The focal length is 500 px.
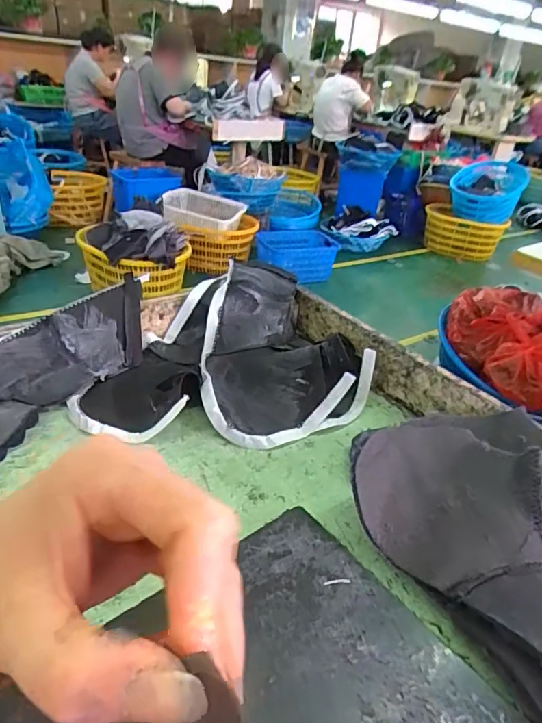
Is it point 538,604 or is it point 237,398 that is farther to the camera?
point 237,398

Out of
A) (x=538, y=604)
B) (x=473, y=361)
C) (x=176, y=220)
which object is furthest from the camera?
(x=176, y=220)

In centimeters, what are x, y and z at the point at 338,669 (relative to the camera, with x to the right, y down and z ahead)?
(4.9, 22.5, 36.4)

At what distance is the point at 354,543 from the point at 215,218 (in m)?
2.51

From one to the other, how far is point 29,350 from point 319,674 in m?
0.50

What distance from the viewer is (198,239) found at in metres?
2.65

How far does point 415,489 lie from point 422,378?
0.20 metres

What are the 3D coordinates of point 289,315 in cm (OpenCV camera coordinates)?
(2.9, -7.3, 78.4)

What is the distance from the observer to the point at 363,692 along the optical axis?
352 mm

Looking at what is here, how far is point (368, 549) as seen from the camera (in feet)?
1.59

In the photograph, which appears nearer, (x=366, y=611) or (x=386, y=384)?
(x=366, y=611)

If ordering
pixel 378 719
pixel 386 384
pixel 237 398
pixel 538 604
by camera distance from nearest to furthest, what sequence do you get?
1. pixel 378 719
2. pixel 538 604
3. pixel 237 398
4. pixel 386 384

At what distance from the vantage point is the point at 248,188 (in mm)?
2830

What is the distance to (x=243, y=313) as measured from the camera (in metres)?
0.76

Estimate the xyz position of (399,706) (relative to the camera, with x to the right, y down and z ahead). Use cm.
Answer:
(8.9, 24.0, 34.6)

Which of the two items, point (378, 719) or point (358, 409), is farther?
point (358, 409)

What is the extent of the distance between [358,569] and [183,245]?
2112 mm

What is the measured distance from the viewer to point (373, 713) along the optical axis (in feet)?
1.12

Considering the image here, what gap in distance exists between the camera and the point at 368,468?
481mm

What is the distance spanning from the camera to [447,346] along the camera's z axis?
1618mm

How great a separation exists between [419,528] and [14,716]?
0.34m

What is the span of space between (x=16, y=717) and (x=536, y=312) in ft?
5.68

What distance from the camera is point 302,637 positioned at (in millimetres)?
380
